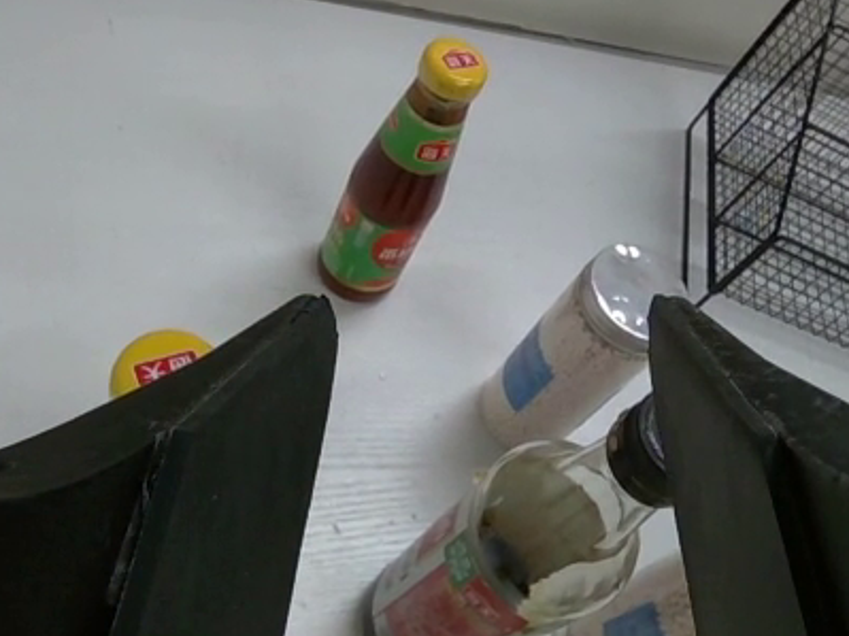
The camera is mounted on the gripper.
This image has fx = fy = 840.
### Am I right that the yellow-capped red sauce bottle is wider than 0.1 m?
no

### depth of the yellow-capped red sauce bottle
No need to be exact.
Its depth is about 0.43 m.

